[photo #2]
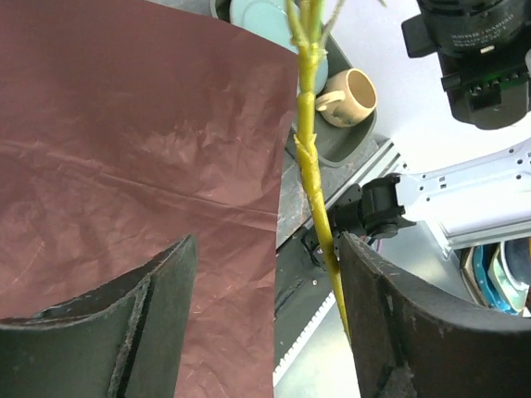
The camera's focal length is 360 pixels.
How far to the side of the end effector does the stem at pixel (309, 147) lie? The lateral shift required before the jaws line up with the stem at pixel (309, 147) is 1.5 centimetres to the right.
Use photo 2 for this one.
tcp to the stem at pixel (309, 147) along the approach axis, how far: The gripper's remaining advance to be level with the stem at pixel (309, 147) is 0.9 centimetres.
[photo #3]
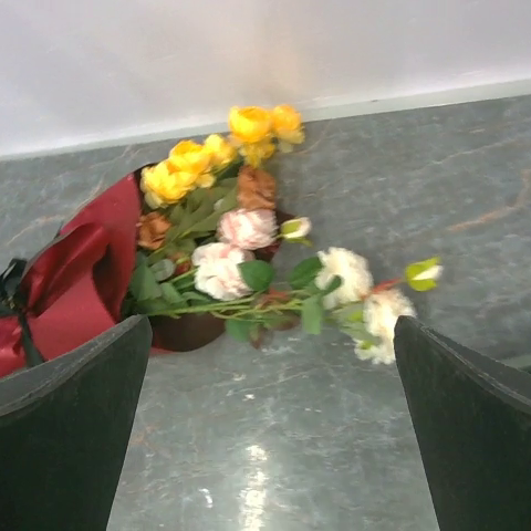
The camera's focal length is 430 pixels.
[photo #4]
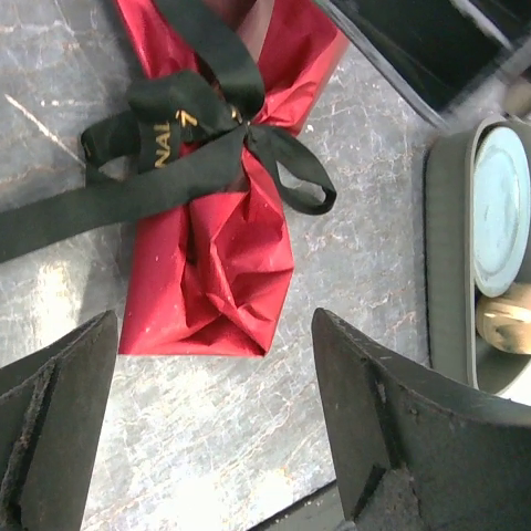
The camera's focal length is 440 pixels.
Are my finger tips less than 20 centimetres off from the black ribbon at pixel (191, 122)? yes
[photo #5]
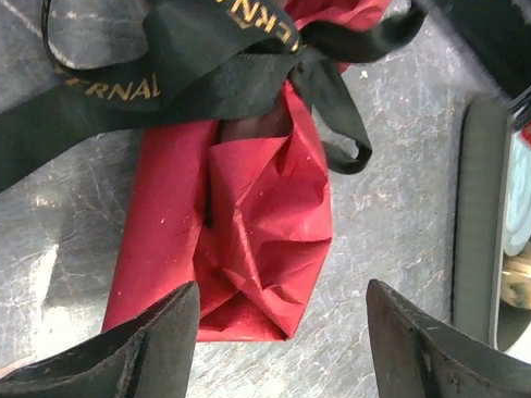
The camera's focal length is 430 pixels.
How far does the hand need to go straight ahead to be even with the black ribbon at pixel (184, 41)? Ignoring sideways offset, the black ribbon at pixel (184, 41) is ahead of the fingertips along the approach axis by 6.3 centimetres.
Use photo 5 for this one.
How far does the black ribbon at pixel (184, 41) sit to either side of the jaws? The lateral offset of the black ribbon at pixel (184, 41) from the gripper fingertips is 3.3 centimetres to the left.
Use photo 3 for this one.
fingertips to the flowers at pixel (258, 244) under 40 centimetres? yes
